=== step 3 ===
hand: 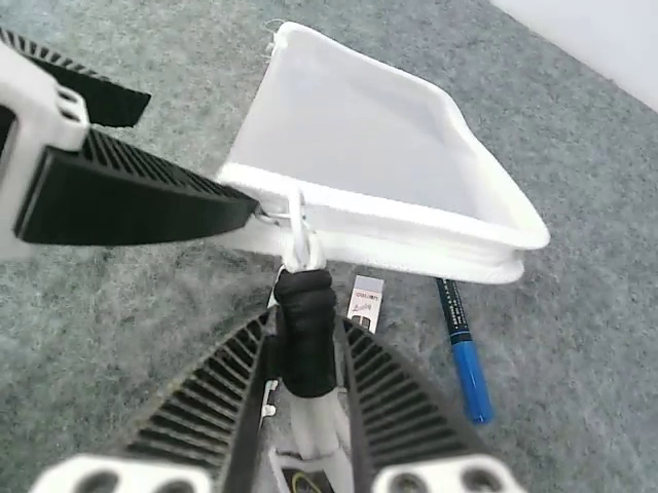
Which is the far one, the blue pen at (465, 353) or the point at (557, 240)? point at (557, 240)
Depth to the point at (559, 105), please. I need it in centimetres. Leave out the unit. 36.5
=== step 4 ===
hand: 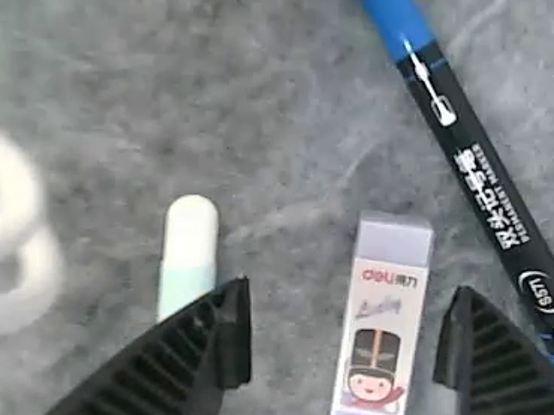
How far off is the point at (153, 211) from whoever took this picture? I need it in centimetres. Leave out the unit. 15.6
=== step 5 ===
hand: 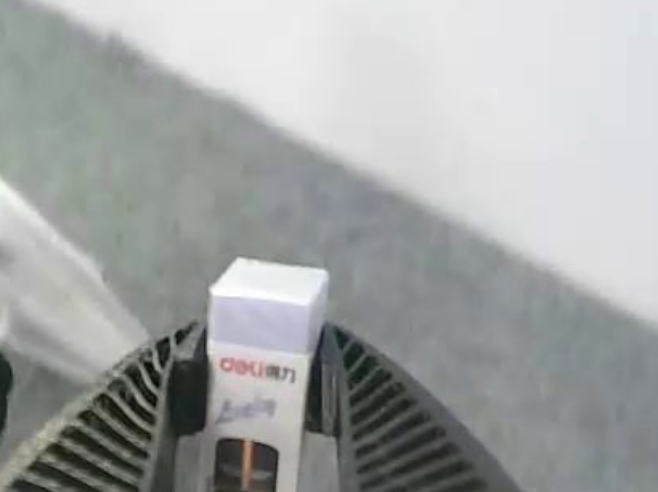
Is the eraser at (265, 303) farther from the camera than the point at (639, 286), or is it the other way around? point at (639, 286)
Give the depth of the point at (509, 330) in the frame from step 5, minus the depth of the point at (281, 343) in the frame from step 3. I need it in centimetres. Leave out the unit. 27.4
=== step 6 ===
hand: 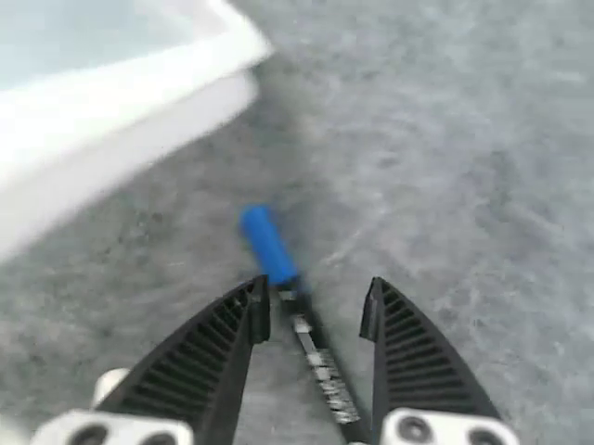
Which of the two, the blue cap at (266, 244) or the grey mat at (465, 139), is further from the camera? grey mat
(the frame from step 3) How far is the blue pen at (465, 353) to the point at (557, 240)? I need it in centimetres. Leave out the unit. 11.3
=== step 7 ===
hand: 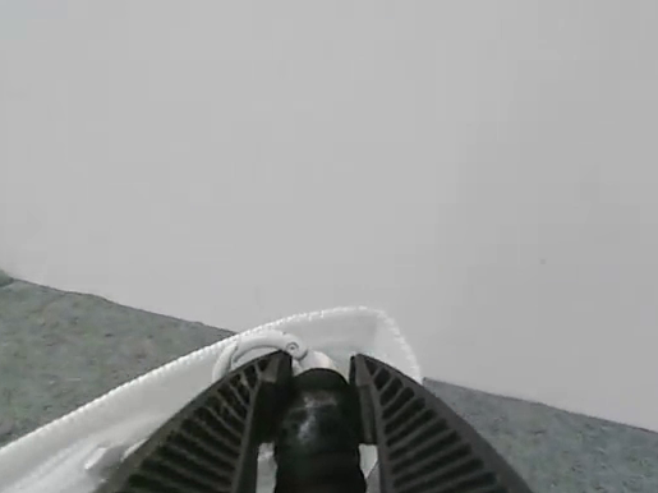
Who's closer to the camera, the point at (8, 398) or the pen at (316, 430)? pen at (316, 430)
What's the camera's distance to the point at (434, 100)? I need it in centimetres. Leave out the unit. 43.2
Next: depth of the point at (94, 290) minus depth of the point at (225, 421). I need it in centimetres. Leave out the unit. 45.7
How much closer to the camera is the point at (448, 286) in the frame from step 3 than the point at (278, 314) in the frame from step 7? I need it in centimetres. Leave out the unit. 26.4
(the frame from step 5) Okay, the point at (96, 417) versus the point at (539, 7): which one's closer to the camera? point at (96, 417)
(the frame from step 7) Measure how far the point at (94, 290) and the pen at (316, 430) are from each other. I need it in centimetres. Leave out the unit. 49.8
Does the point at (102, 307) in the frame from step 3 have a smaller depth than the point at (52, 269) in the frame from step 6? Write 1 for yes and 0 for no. 0
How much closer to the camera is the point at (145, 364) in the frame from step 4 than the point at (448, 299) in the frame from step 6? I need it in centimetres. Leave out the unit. 4.0
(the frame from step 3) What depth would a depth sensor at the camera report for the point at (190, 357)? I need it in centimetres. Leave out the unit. 23.1
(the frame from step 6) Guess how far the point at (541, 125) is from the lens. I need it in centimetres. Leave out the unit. 16.5
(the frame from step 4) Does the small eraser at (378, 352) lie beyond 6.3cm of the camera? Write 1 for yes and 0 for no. 1
